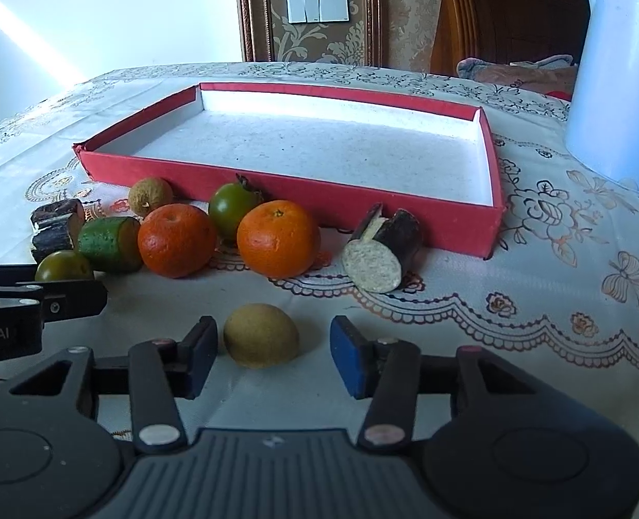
<question>Would you say the spot at pixel x=353, y=219 is behind the spot at pixel x=544, y=42, depth-wise, from the camera's view?</question>
<answer>No</answer>
<question>In this picture, how far from the camera is the spot at pixel x=311, y=58? (in cm)</question>
<answer>94.5cm</answer>
<question>what is distance of the spot at pixel x=466, y=191 to the camera
(in cm)</question>
<answer>27.0cm</answer>
<question>How far apart are the spot at pixel x=418, y=61 and the spot at pixel x=466, y=191 in real space, point to point? (in cm)</question>
<answer>106.9cm</answer>
<question>Can you tell me whether the spot at pixel x=389, y=32 or the spot at pixel x=568, y=122 is closer to the camera?</question>
<answer>The spot at pixel x=568, y=122</answer>
<question>How far into the scene is the spot at pixel x=418, y=61, counting from the camera? (in cm)</question>
<answer>112.5cm</answer>
